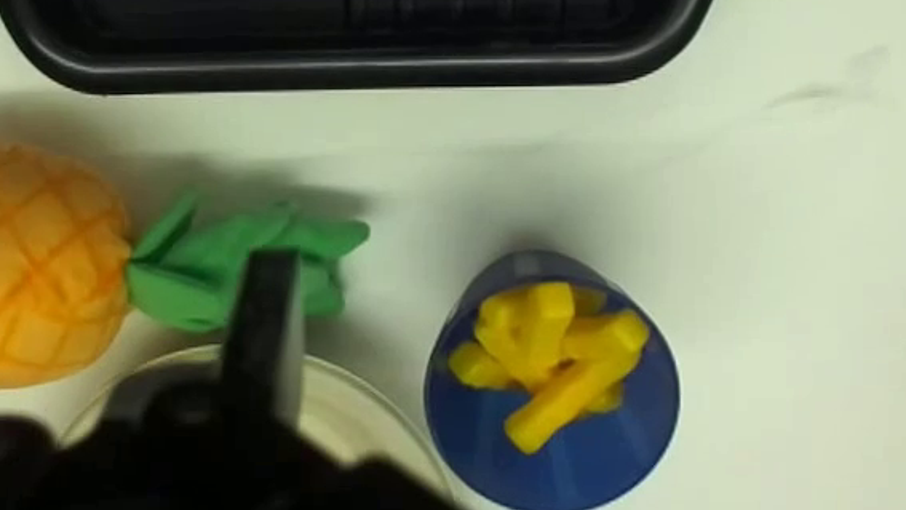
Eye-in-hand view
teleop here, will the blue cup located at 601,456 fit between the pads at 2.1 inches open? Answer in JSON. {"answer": false}
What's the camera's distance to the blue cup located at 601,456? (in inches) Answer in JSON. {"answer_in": 14.2}
